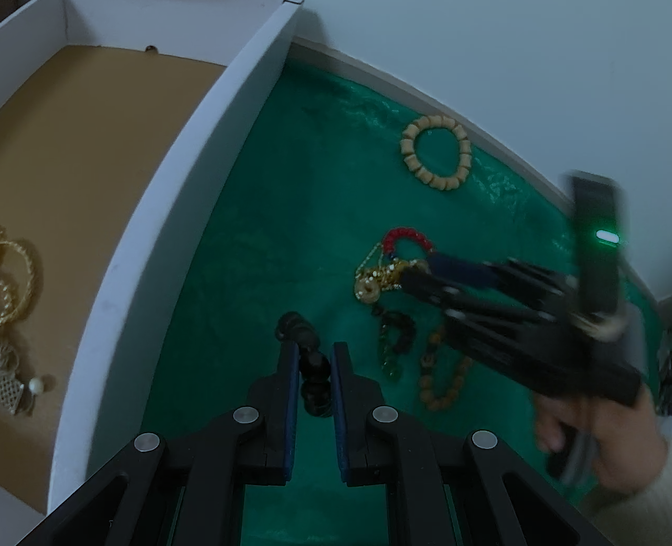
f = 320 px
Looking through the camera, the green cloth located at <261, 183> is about 25.7 cm away.
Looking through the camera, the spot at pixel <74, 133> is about 20.3 cm away.
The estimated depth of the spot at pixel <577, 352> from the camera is 12.3 cm.
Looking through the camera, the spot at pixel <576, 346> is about 12.5 cm away.
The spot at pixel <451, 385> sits 25.6 cm from the camera.
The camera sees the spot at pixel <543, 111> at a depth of 29.1 cm.
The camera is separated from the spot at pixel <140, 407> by 15.9 cm.
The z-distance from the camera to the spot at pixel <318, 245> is 25.8 cm.
